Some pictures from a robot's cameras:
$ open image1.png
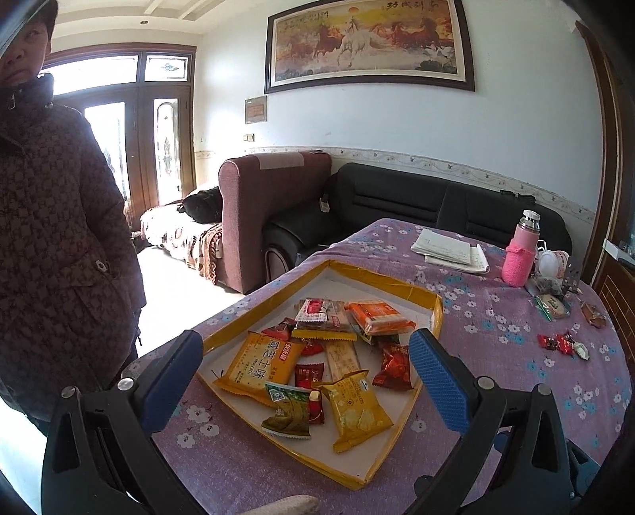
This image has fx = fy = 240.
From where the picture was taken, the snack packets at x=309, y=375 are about 26.7 cm away.
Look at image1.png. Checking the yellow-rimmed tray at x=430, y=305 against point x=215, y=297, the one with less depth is the yellow-rimmed tray at x=430, y=305.
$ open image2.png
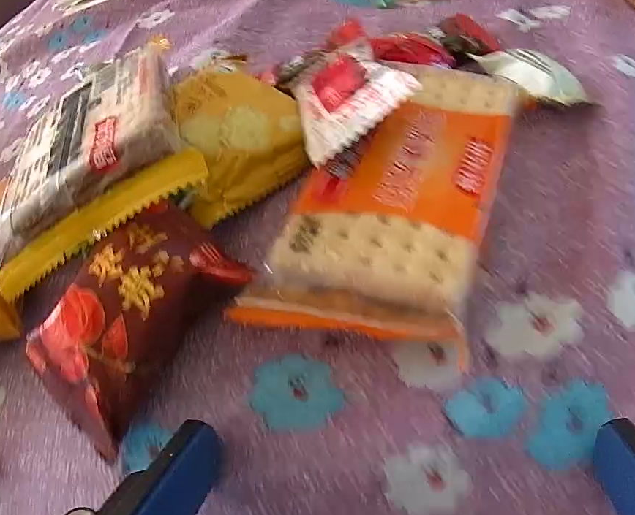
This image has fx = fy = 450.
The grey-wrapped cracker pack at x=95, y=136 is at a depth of 13.2 cm.
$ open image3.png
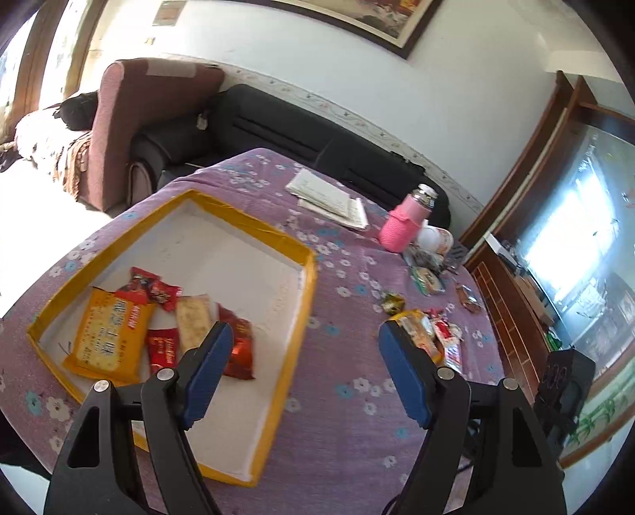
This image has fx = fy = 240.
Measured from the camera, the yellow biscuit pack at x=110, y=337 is 16.2 cm away.
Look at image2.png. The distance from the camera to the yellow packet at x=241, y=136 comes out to 15.9 cm.
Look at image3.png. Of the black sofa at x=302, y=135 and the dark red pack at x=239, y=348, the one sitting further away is the black sofa.
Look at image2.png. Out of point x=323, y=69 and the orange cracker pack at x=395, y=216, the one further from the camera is point x=323, y=69.
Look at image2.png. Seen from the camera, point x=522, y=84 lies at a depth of 16.4 cm.
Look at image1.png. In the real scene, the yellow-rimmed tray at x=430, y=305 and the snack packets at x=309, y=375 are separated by 23.8 cm, point to point.
